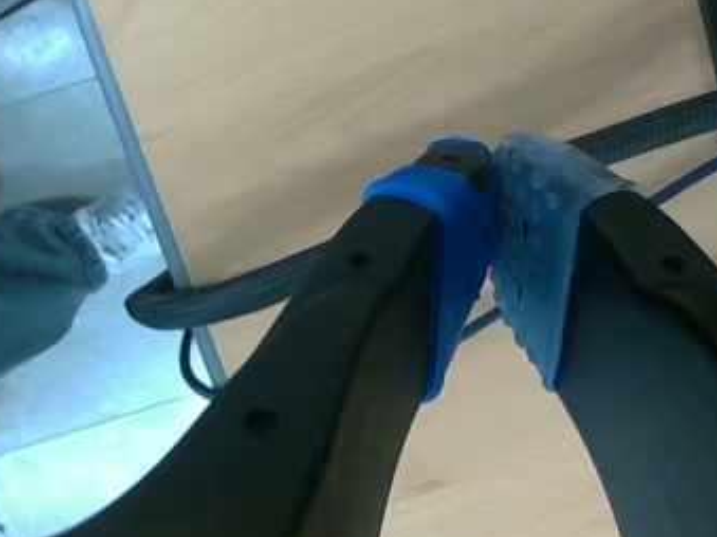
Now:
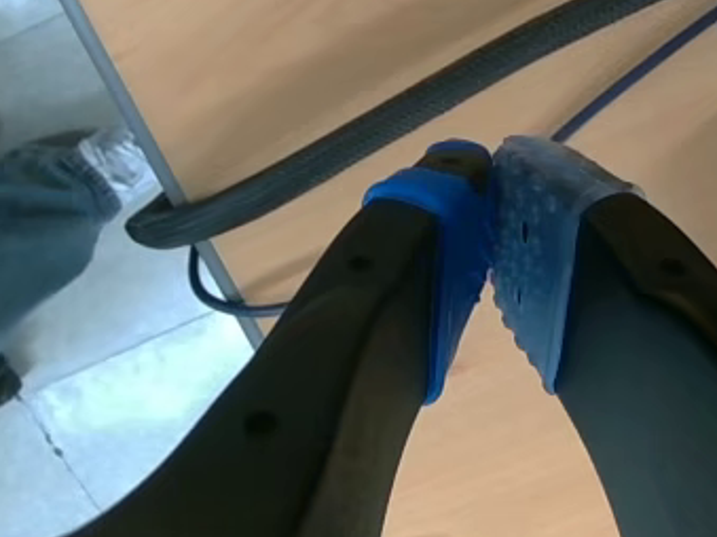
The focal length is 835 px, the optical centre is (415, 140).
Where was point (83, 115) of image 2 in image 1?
[83, 183]
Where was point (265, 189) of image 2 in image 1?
[270, 282]
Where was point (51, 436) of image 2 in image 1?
out of view
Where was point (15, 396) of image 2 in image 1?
out of view
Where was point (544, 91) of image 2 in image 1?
hidden
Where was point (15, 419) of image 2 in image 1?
out of view
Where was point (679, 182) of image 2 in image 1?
hidden
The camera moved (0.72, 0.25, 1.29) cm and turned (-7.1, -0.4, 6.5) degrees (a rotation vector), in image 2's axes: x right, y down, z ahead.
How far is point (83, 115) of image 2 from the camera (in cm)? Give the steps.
Match in image 1: (83, 183)
Lens distortion: small
Corrected for the turn = (83, 183) rotated by (7.1, 0.4, -6.5) degrees = (91, 117)
Shift in x = 91 - 83 = 8 px, too small to triangulate
Depth ≈ 108.7 cm
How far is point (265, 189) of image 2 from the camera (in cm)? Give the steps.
Match in image 1: (270, 282)
Lens distortion: small
Corrected for the turn = (270, 282) rotated by (7.1, 0.4, -6.5) degrees = (289, 192)
Shift in x = 289 - 265 = 24 px
Pixels from centre = 289 - 415 = -126 px
Depth = (focal length × move right - pixels from centre × move ahead) / shift = (835 × 0.72 - (-126) × 1.29) / 24 = (601.2 - (-162.54)) / 24 = 763.74 / 24 = 31.8 cm
